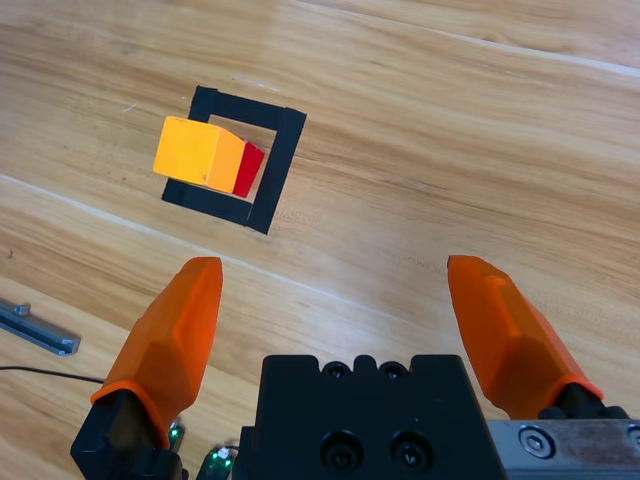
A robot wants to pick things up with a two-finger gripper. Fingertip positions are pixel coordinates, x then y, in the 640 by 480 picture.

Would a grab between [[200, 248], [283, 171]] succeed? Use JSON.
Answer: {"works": false, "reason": "slips"}

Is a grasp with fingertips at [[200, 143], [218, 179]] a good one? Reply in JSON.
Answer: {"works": false, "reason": "too_narrow"}

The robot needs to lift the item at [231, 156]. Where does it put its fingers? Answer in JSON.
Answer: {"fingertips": [[186, 116], [233, 207]]}

